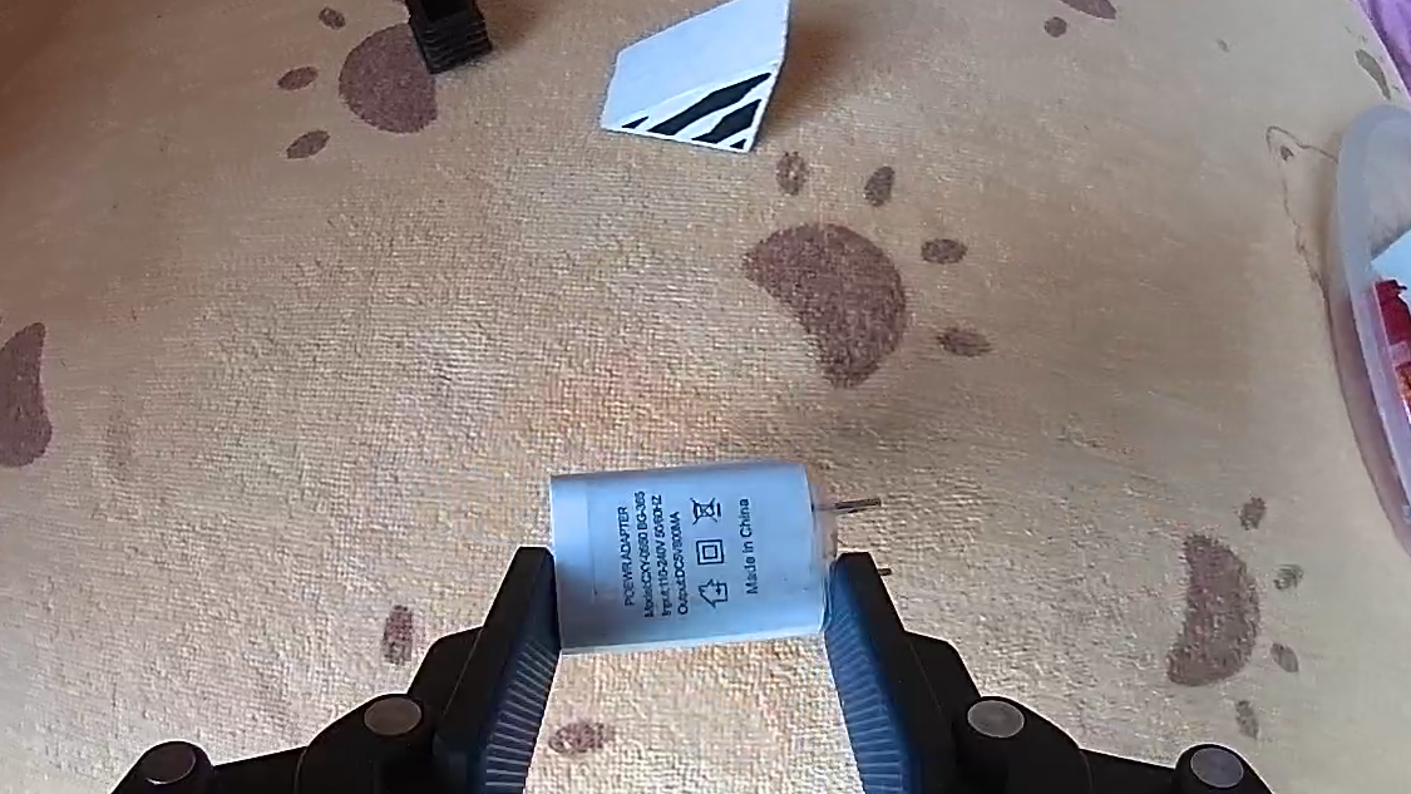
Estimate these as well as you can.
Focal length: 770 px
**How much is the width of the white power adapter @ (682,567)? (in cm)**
2.8

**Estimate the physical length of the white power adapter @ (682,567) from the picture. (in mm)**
45

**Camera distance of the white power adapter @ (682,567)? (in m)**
0.118

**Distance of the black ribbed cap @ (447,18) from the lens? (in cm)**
18.8

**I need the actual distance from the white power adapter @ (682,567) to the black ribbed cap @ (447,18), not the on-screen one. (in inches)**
6.3

